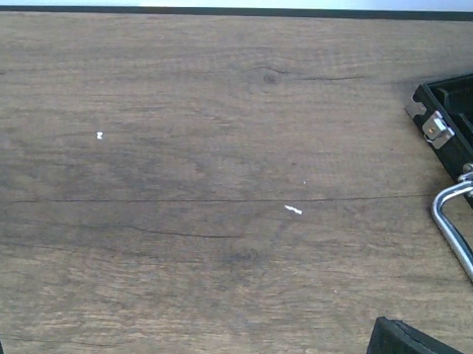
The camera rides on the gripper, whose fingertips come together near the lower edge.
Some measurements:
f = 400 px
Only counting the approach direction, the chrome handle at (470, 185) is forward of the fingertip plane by 22.2 cm.
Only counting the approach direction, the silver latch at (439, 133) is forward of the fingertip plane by 26.3 cm.
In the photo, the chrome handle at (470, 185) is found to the right of the gripper.
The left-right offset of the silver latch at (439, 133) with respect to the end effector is 22.1 cm to the right.
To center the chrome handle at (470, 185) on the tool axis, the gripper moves 23.2 cm to the right and 5.0 cm down.
